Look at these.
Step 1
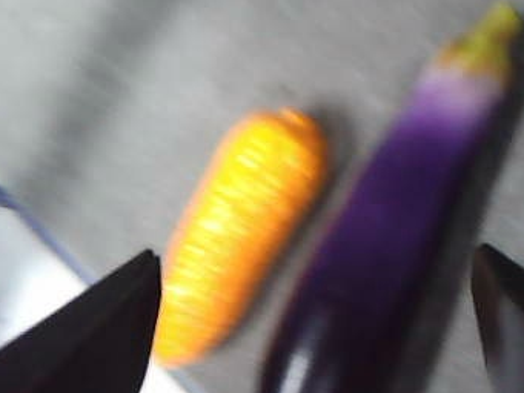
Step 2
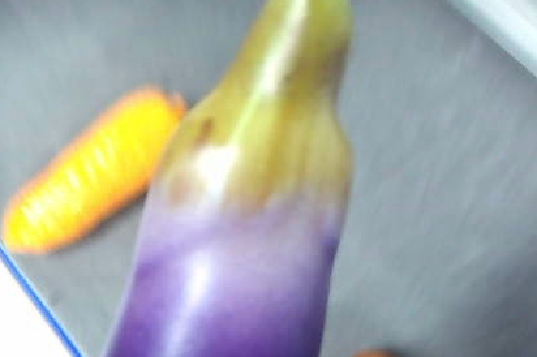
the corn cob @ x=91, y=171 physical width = 5.1 centimeters
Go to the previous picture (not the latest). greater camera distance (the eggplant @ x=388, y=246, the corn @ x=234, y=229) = the corn
